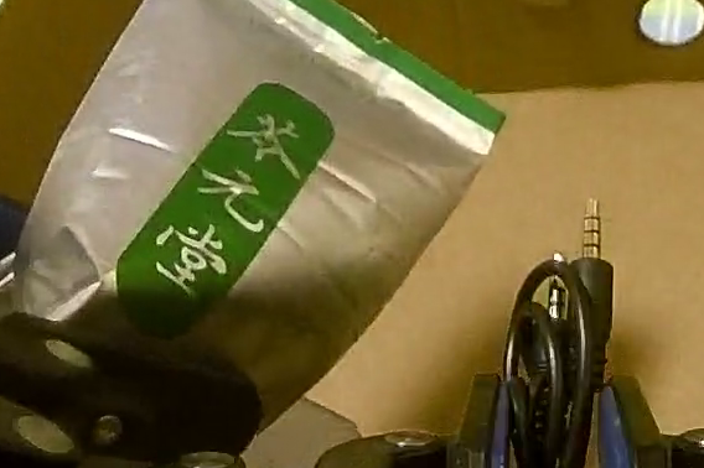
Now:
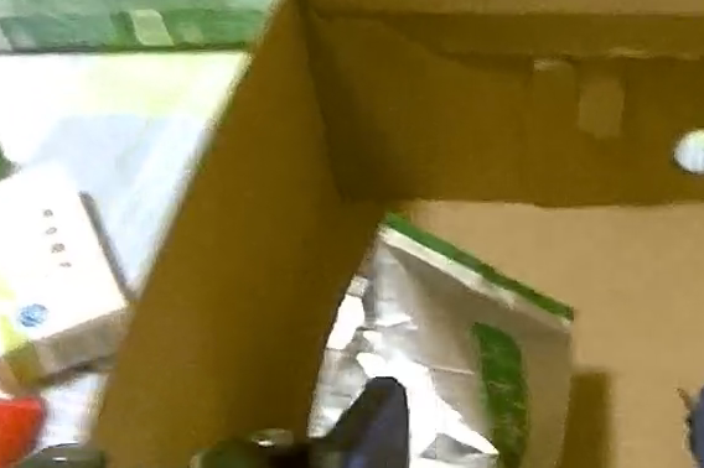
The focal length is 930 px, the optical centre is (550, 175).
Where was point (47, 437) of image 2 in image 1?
out of view
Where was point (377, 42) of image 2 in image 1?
out of view
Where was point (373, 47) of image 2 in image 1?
out of view
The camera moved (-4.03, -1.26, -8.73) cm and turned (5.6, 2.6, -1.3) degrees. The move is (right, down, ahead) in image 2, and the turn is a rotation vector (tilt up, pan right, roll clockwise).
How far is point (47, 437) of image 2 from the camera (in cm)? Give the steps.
Same point in image 1: out of view, so can't triangulate
Depth ≈ 35.1 cm
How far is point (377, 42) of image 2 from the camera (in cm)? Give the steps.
Same point in image 1: out of view, so can't triangulate
Depth ≈ 39.1 cm
